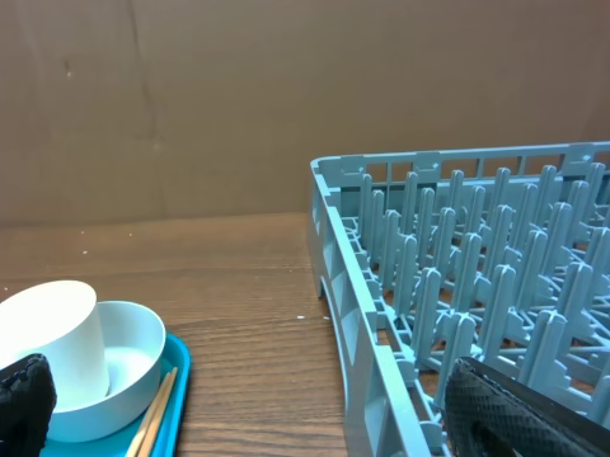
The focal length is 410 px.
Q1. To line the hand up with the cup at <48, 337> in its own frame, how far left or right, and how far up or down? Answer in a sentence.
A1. You'd move 12.9 centimeters to the left and 10.3 centimeters down.

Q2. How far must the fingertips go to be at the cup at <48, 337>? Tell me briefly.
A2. Around 21.6 centimeters to the cup at <48, 337>.

